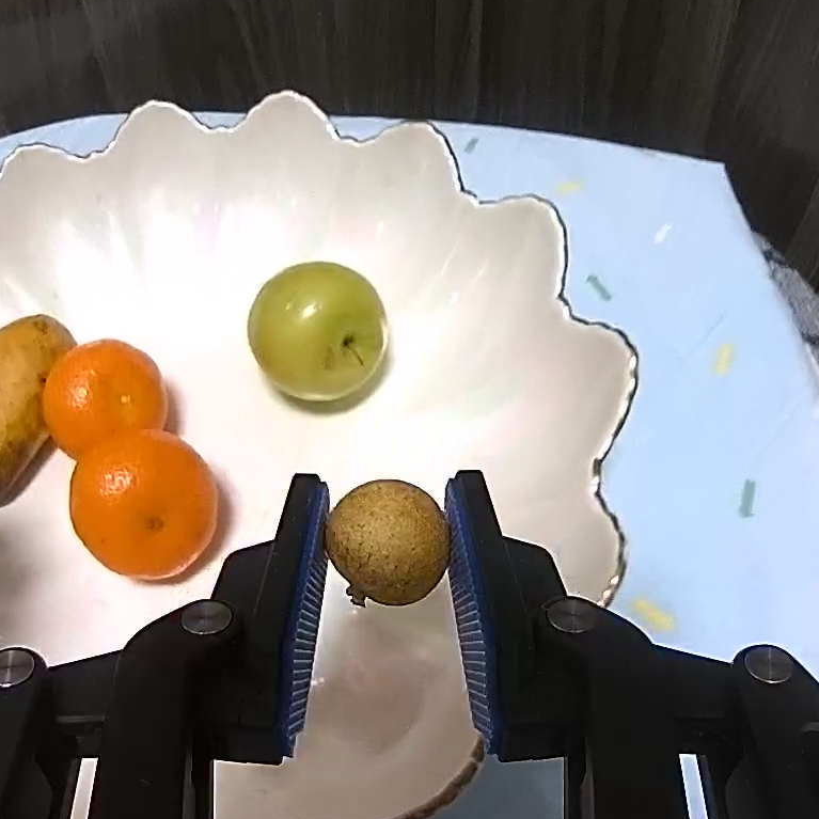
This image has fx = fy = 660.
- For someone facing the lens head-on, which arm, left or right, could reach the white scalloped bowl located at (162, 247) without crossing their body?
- Right.
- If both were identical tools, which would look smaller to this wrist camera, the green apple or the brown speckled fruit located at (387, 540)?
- The green apple.
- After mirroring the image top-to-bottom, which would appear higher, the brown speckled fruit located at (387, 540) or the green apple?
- The brown speckled fruit.
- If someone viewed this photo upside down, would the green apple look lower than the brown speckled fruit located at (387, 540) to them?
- Yes.
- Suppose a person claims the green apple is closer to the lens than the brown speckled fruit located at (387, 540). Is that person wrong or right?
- Wrong.
